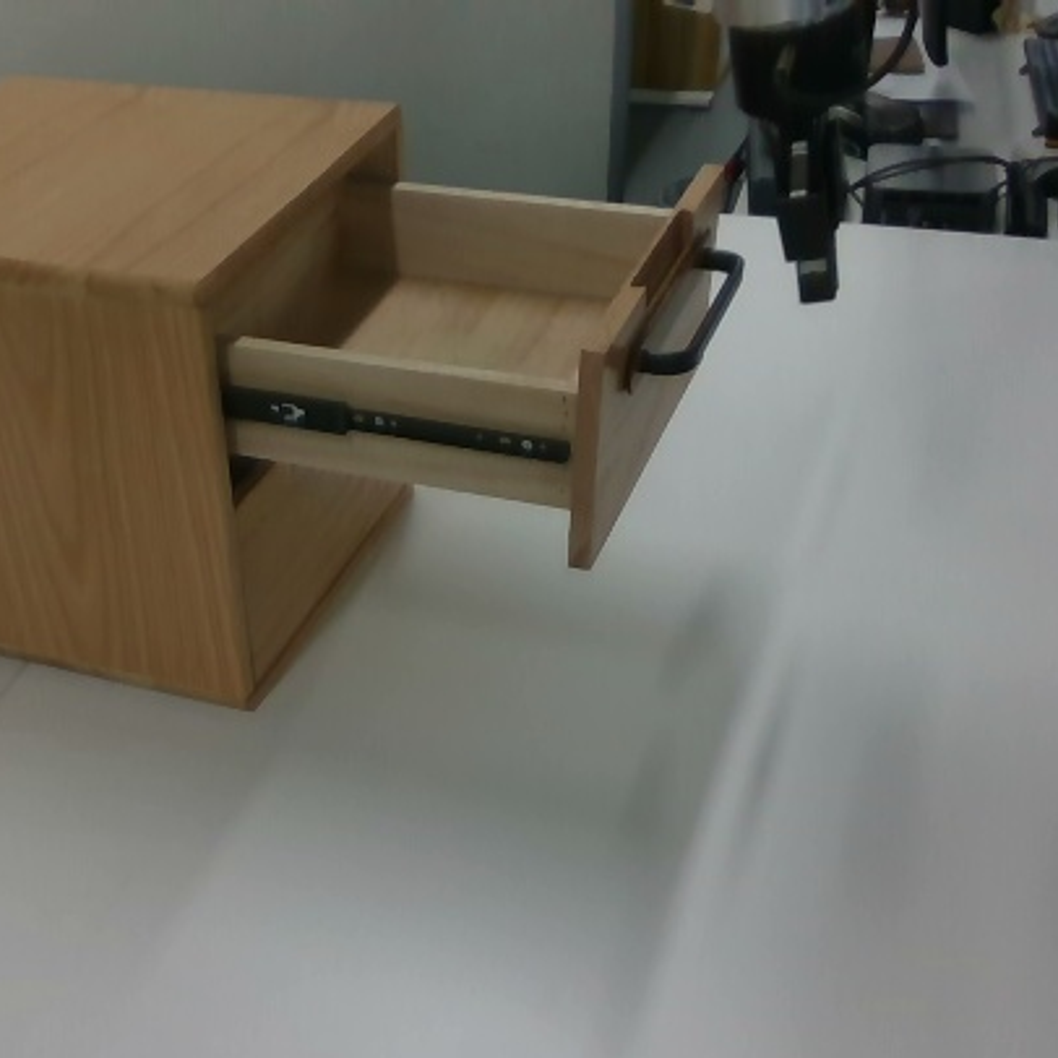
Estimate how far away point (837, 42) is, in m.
0.89
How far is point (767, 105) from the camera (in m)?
0.91
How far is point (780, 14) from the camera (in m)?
0.87
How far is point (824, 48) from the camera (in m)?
0.89
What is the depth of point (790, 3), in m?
0.87
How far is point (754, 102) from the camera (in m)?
0.92
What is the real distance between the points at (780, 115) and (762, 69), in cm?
2.9
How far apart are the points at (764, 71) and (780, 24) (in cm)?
2.6
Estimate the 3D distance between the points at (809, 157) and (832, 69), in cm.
5.0
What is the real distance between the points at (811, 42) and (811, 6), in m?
0.02
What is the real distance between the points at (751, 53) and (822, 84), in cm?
4.3
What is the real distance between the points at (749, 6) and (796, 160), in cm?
9.2
